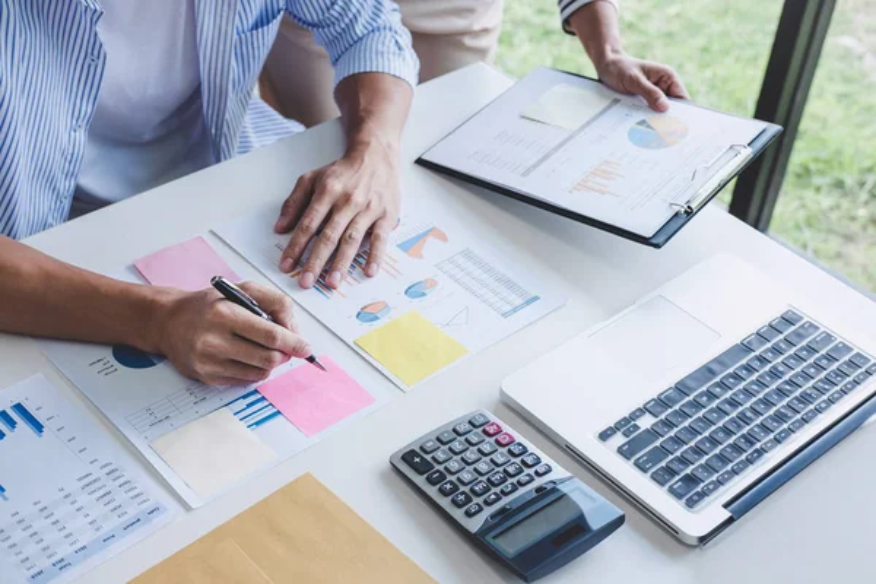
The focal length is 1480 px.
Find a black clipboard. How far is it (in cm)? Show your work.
Location: (682, 212)
Edges: (416, 162), (781, 130)
Span in the image = sqrt((781 - 416)**2 + (162 - 130)**2) = 366 px
Physical span ~ 32.5 cm
Distance = focal length * physical span / span in the image = 1480 * 32.5 / 366 = 131.4 cm
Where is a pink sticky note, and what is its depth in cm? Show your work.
Location: (316, 396)
Edges: (259, 390), (373, 397)
Span in the image = sqrt((373 - 259)**2 + (397 - 390)**2) = 114 px
Physical span ~ 8.9 cm
Distance = focal length * physical span / span in the image = 1480 * 8.9 / 114 = 115.5 cm
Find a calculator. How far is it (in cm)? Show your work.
Location: (507, 495)
Edges: (410, 443), (594, 545)
Span in the image = sqrt((594 - 410)**2 + (545 - 443)**2) = 210 px
Physical span ~ 15.1 cm
Distance = focal length * physical span / span in the image = 1480 * 15.1 / 210 = 106.4 cm
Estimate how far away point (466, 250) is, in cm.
129.5
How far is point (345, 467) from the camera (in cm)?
109.4
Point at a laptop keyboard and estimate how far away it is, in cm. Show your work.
Location: (738, 406)
Edges: (632, 465), (848, 345)
Span in the image = sqrt((848 - 632)**2 + (465 - 345)**2) = 247 px
Physical span ~ 18.8 cm
Distance = focal length * physical span / span in the image = 1480 * 18.8 / 247 = 112.6 cm
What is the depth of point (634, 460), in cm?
108.6
